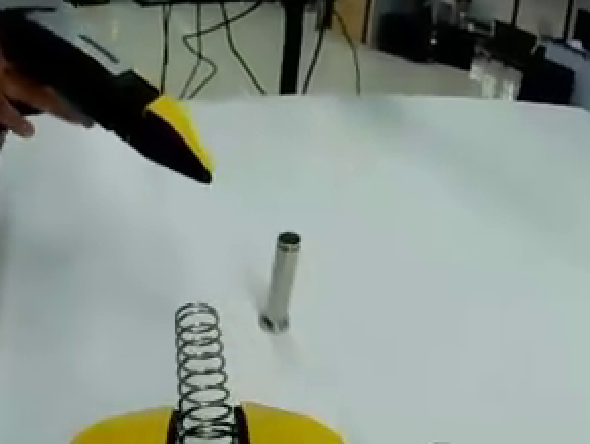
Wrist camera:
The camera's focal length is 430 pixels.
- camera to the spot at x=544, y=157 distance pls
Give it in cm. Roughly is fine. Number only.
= 54
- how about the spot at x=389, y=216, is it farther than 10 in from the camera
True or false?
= True.
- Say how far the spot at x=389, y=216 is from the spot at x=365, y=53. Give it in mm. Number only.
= 5051
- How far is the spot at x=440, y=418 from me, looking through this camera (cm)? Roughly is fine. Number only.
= 19
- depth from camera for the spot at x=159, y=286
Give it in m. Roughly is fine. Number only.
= 0.24
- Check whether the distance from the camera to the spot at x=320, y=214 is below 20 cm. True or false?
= False.
